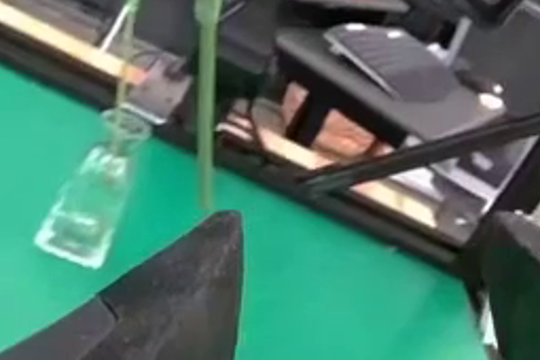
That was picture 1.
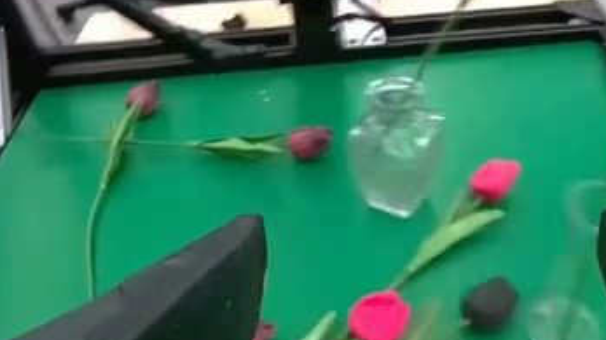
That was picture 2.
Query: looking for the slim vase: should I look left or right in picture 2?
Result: Right.
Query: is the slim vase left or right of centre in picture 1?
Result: Left.
